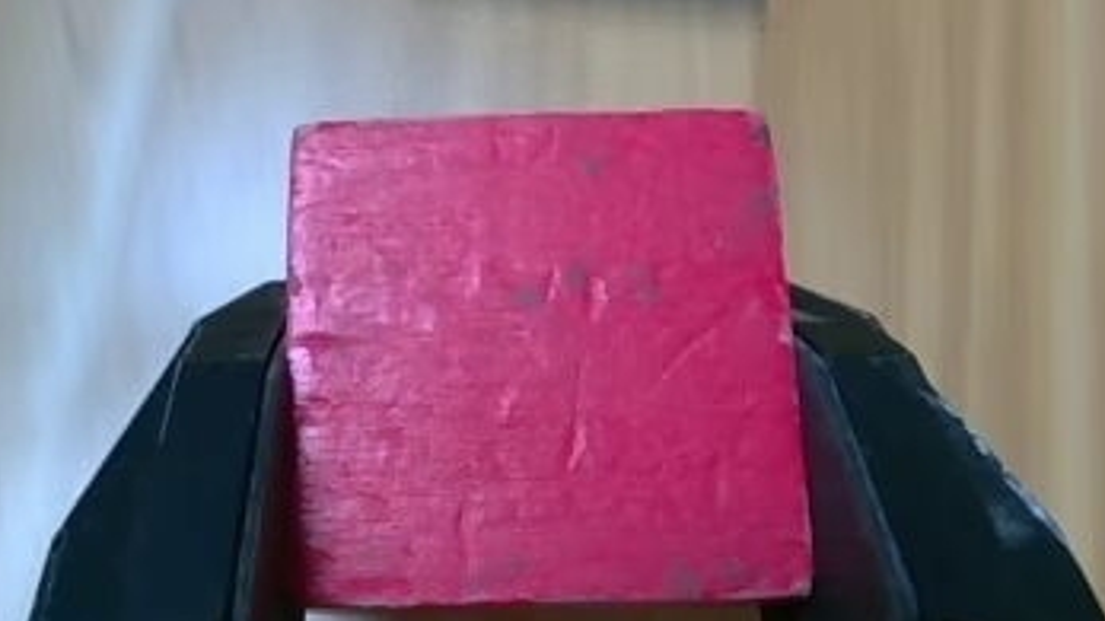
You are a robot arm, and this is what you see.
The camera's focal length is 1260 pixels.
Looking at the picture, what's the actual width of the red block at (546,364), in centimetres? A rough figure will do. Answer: 4
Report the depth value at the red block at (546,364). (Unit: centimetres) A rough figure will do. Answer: 11
